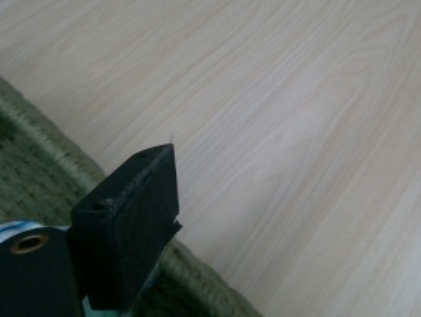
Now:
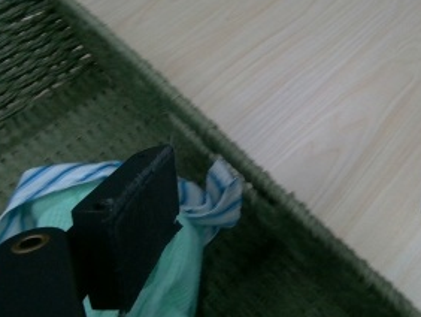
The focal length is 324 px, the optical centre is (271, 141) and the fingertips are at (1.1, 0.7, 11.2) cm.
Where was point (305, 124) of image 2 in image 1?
[245, 150]
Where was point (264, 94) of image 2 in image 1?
[202, 120]
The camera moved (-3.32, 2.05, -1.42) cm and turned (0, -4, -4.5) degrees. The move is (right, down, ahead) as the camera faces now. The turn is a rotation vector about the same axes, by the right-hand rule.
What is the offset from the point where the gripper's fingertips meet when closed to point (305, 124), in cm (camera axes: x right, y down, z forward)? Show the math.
Match in image 1: (245, 150)
Lens distortion: small
With the camera's turn undone = (245, 150) rotated by (0, 4, 4.5) degrees = (267, 149)
Disparity in x = 267 − 305 = -38 px
Pixels from centre = 267 − 271 = -4 px
Depth = (focal length × move right − pixels from centre × move ahead) ÷ disparity = (324 × (-3.32) − (-4) × (-1.42)) ÷ (-38) = (-1075.68 − 5.68) ÷ (-38) = -1081.36 ÷ (-38) = 28.5 cm
Right of the camera = (x − centre x) × depth ÷ focal length = (305 − 271) × 28.5 ÷ 324 = 3.0 cm
Down from the camera = (y − centre y) × depth ÷ focal length = (124 − 141) × 28.5 ÷ 324 = -1.5 cm
From the fingertips = (right, down, depth) − fingertips = (3.0, -1.5, 28.5) − (1.1, 0.7, 11.2) = (1.9, -2.2, 17.3) cm
Between the fingers? no
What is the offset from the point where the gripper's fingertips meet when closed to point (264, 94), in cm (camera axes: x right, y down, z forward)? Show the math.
Match in image 1: (202, 120)
Lens distortion: small
With the camera's turn undone = (202, 120) rotated by (0, 4, 4.5) degrees = (227, 116)
Disparity in x = 227 − 264 = -37 px
Pixels from centre = 227 − 271 = -44 px
Depth = (focal length × move right − pixels from centre × move ahead) ÷ disparity = (324 × (-3.32) − (-44) × (-1.42)) ÷ (-37) = (-1075.68 − 62.48) ÷ (-37) = -1138.16 ÷ (-37) = 30.8 cm
Right of the camera = (x − centre x) × depth ÷ focal length = (264 − 271) × 30.8 ÷ 324 = -0.7 cm
Down from the camera = (y − centre y) × depth ÷ focal length = (94 − 141) × 30.8 ÷ 324 = -4.5 cm
From the fingertips = (right, down, depth) − fingertips = (-0.7, -4.5, 30.8) − (1.1, 0.7, 11.2) = (-1.8, -5.2, 19.6) cm
Between the fingers? no
